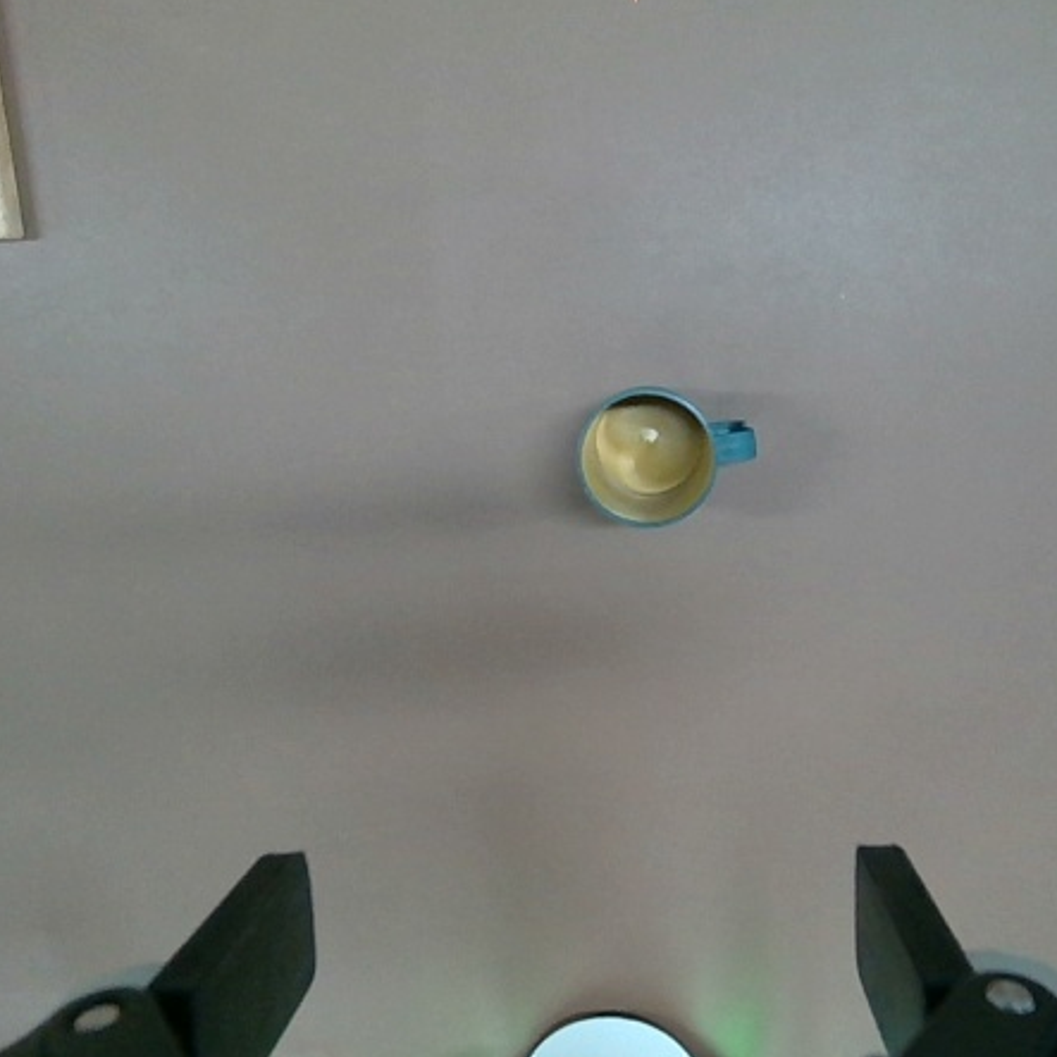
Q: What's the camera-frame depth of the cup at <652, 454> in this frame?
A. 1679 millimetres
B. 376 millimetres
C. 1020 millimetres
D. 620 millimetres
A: D
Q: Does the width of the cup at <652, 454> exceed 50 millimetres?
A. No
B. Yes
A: B
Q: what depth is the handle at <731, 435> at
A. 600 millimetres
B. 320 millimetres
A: A
